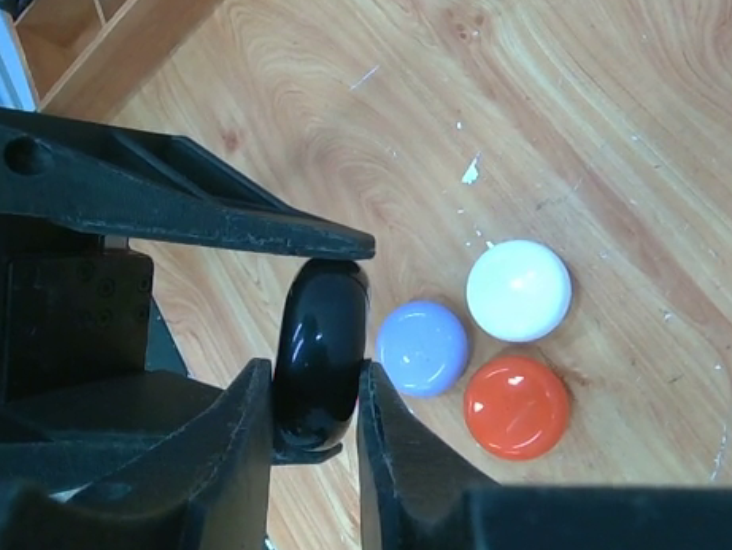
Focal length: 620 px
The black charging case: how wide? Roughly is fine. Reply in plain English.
Probably around 19 millimeters.
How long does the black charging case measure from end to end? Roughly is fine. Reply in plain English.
Estimated 52 millimeters.
